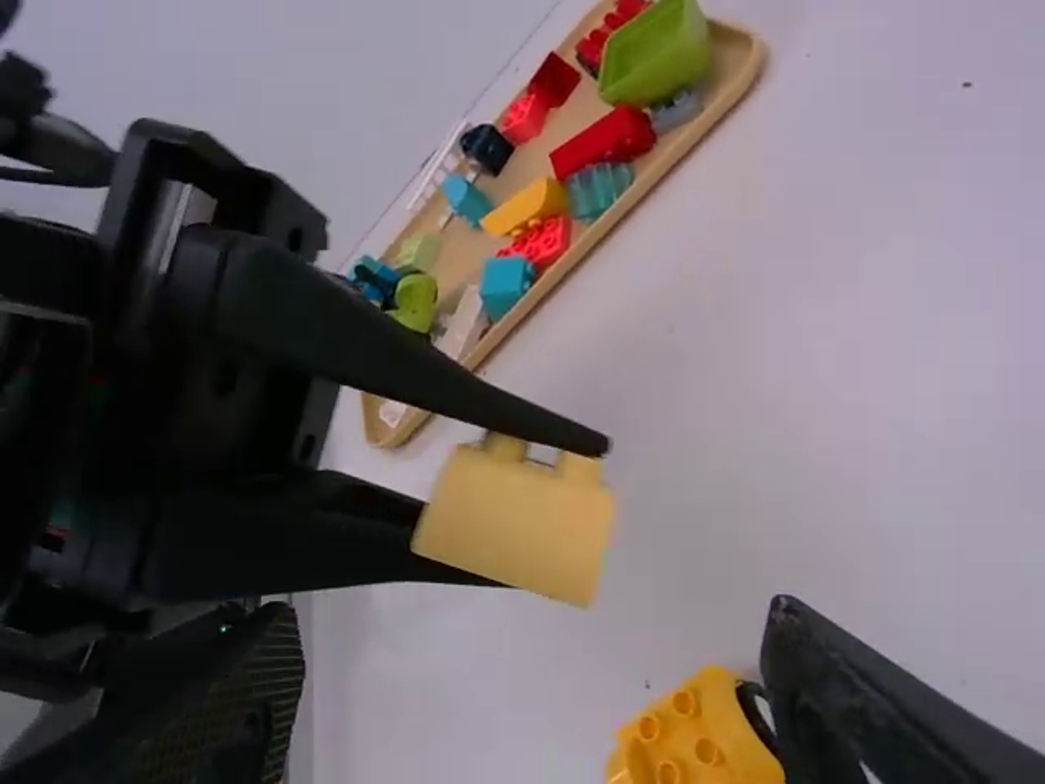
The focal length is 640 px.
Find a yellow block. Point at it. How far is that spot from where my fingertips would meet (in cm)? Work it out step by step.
Where the fingertips would meet: at (529, 634), depth: about 9.5 cm
Yellow block: at (516, 521), depth: about 11.4 cm
Forward = object depth - fingertip depth = 11.4 - 9.5 = 1.9 cm
Right of the fingertips: about -0.2 cm
Down from the fingertips: about -1.3 cm
Distance = sqrt(forward^2 + right^2 + down^2) = sqrt(1.9^2 + (-0.2)^2 + (-1.3)^2) = 2.3 cm
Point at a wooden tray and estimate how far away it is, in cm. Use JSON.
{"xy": [738, 53], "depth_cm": 39.4}
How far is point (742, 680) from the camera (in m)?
0.227
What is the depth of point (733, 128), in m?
0.373
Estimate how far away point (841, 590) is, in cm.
21.7
